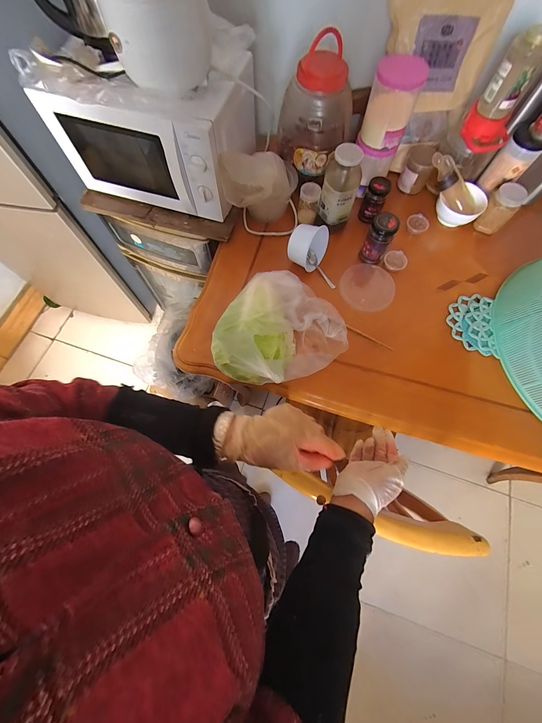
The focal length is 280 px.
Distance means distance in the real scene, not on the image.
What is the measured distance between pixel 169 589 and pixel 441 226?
100.8cm

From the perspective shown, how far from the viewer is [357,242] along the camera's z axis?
841 millimetres

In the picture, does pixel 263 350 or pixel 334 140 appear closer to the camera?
pixel 263 350

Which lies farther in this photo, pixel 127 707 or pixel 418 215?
pixel 418 215

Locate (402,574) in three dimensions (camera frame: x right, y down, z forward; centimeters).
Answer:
(53.3, 86.5, 112.4)

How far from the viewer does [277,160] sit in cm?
66.2

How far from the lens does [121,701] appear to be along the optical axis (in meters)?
0.135

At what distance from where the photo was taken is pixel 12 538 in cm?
15.6

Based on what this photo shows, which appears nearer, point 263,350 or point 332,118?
point 263,350

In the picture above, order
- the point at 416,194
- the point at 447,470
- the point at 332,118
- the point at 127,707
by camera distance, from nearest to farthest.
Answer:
the point at 127,707 → the point at 332,118 → the point at 416,194 → the point at 447,470

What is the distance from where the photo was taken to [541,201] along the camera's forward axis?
2.705 feet

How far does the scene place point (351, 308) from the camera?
0.721 m

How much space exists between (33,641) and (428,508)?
0.691 metres

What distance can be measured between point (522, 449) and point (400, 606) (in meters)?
0.916

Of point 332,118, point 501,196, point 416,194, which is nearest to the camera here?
point 332,118

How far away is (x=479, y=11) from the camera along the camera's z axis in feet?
2.031

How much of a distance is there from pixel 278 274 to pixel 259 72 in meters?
0.690

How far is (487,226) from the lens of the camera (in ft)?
2.543

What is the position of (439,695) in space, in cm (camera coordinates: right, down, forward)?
(61.8, 122.7, 101.7)

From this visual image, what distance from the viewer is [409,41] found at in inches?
24.77

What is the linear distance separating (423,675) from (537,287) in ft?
4.664

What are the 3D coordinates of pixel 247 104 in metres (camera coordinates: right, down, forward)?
(-0.056, -0.616, 0.664)

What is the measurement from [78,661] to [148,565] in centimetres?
5.2
